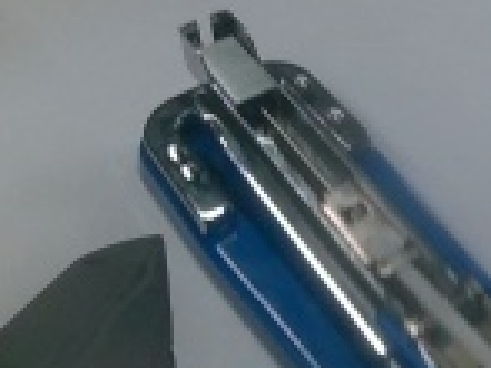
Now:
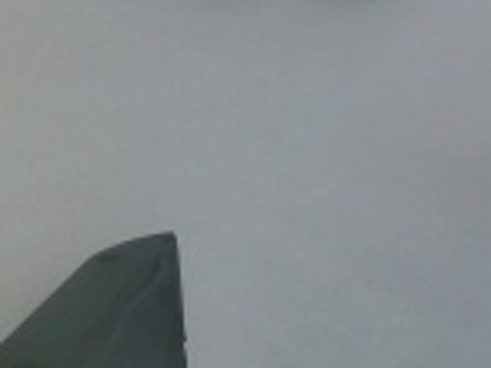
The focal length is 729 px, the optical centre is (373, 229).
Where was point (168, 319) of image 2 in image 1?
on the gripper
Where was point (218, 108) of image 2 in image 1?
out of view
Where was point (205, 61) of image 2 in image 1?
out of view
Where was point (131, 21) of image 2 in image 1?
out of view
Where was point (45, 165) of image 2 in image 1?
out of view
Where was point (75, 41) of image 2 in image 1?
out of view
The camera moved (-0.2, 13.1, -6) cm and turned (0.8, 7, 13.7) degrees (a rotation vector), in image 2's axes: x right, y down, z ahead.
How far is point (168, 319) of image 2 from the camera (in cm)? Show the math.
In image 1: it moves with the camera, so can't triangulate
Depth by eye ≈ 8.9 cm
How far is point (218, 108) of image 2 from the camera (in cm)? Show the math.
In image 1: out of view, so can't triangulate
Depth by eye ≈ 18.5 cm
